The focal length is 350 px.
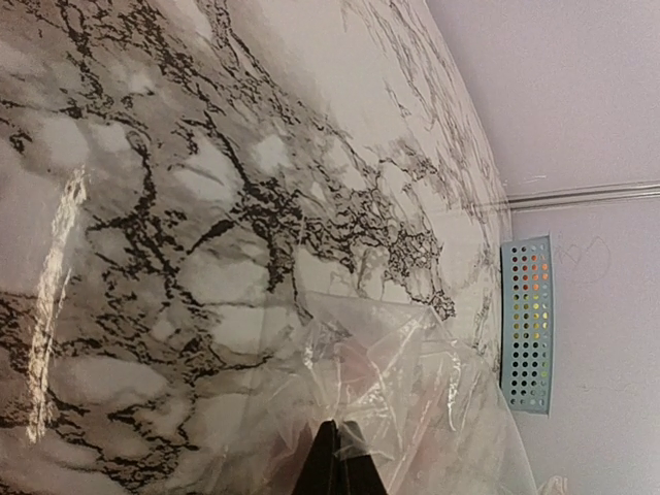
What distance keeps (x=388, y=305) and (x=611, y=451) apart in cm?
81.5

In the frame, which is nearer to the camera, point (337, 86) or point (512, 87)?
point (337, 86)

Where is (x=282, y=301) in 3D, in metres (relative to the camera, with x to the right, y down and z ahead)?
(-0.015, 0.013, 0.096)

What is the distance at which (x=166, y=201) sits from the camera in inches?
2.67

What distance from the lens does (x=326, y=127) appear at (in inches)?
4.78

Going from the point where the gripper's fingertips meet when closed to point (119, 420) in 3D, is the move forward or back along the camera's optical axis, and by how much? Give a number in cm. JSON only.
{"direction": "back", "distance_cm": 4.0}

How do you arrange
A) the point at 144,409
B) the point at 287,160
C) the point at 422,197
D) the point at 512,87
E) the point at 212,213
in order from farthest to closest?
the point at 512,87 → the point at 422,197 → the point at 287,160 → the point at 212,213 → the point at 144,409

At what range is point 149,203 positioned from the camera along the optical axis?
6.4cm

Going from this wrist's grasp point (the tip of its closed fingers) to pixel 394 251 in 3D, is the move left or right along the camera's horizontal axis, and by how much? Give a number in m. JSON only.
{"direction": "right", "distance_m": 0.026}

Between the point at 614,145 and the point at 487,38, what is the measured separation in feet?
1.271

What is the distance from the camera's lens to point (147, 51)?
62 mm

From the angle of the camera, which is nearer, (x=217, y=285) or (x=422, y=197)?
(x=217, y=285)

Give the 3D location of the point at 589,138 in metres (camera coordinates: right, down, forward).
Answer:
(0.471, -0.215, 0.507)

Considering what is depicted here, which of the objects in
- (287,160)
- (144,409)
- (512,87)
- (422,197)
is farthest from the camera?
(512,87)

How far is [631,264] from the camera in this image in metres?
0.608

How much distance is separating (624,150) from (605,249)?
0.822ft

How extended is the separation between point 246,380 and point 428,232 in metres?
0.154

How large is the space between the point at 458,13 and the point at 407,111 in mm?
254

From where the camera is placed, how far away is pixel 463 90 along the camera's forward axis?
1.306 feet

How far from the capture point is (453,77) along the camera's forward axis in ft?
1.141

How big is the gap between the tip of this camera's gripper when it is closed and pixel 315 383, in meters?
0.018

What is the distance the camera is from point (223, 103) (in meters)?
0.082

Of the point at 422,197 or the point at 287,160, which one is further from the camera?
the point at 422,197

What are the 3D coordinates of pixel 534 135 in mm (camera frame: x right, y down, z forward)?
(356, -213, 531)

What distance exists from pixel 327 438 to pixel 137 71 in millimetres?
98

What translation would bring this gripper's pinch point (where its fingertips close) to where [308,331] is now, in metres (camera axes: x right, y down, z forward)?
(-0.009, -0.030, 0.011)

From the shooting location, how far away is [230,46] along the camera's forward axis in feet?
0.275
